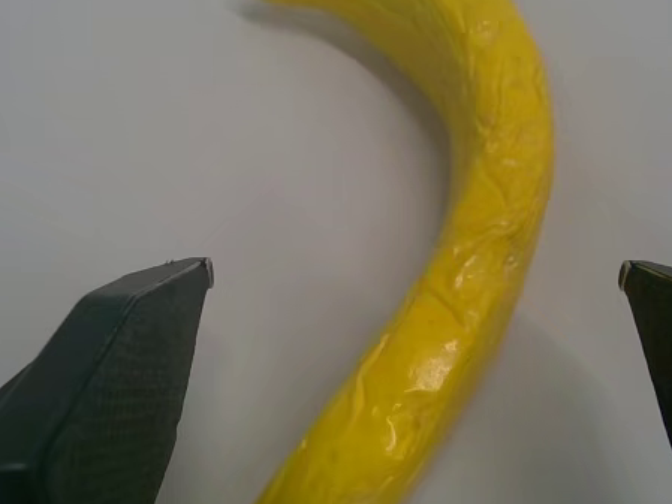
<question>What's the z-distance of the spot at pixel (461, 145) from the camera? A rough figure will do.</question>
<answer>roughly 115 millimetres</answer>
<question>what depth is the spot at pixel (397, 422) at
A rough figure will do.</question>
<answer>roughly 91 millimetres</answer>
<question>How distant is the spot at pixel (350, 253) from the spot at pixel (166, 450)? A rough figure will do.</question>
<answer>roughly 65 millimetres</answer>
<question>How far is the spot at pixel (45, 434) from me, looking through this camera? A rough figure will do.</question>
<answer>roughly 58 millimetres</answer>
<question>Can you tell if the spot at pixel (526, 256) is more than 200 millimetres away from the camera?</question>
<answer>nope</answer>
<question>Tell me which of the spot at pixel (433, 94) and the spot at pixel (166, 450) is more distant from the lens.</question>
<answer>the spot at pixel (433, 94)</answer>
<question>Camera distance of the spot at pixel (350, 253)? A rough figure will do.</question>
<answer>roughly 135 millimetres</answer>
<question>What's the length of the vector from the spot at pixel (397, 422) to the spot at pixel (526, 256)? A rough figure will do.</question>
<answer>roughly 38 millimetres</answer>
